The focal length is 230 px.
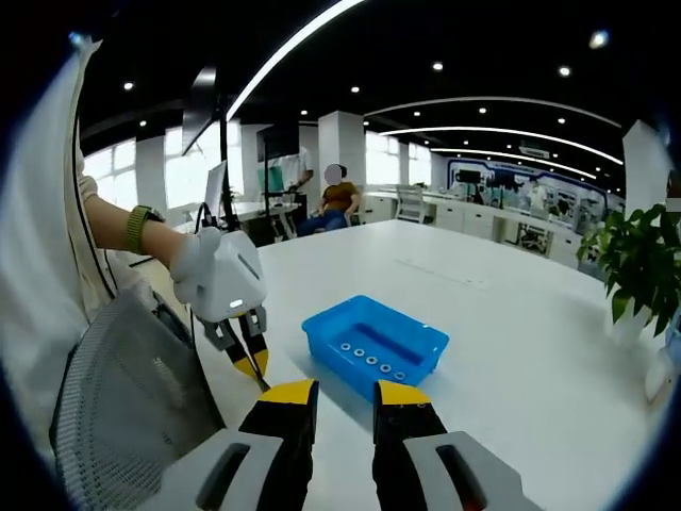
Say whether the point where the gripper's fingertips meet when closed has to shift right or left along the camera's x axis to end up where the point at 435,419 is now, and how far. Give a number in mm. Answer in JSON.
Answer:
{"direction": "right", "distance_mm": 29}

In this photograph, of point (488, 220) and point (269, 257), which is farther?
point (488, 220)

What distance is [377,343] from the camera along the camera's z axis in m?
0.332

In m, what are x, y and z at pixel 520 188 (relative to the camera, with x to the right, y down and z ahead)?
(3.869, -1.819, 3.521)

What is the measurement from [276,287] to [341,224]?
180.8 centimetres

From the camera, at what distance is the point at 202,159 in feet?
10.370

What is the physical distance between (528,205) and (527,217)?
2117 millimetres

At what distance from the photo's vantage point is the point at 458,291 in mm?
483

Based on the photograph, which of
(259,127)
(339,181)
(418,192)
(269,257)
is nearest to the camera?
(269,257)

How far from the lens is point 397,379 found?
26.2 cm

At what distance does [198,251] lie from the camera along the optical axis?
0.472ft

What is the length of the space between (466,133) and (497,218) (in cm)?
358.8

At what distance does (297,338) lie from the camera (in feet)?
1.149

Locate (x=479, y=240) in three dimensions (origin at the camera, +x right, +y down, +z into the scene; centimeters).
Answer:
(65.3, -15.5, 93.3)

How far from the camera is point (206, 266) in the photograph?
0.149m

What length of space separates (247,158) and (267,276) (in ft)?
13.871

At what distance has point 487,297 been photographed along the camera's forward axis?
17.65 inches

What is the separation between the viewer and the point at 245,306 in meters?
0.171

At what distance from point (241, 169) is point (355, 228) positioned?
378.4cm

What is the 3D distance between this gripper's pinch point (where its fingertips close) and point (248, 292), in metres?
0.104

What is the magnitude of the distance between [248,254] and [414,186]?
297.3cm

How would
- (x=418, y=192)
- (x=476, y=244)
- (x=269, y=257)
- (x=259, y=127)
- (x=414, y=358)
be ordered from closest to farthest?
(x=414, y=358)
(x=269, y=257)
(x=476, y=244)
(x=418, y=192)
(x=259, y=127)

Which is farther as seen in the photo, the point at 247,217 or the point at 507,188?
the point at 507,188

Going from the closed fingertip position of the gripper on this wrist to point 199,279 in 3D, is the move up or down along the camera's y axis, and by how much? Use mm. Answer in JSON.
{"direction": "up", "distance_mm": 56}

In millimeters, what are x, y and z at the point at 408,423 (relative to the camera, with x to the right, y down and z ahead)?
(23, 53, 64)

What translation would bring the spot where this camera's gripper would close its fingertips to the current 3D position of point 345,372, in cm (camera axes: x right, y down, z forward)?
(-0.2, 6.0, 13.0)

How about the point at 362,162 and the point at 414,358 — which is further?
the point at 362,162
